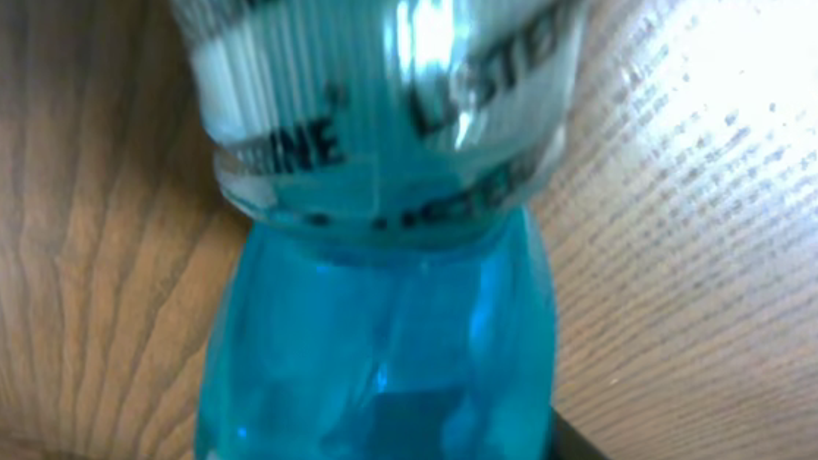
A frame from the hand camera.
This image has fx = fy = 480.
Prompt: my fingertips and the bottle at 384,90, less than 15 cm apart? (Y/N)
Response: Y

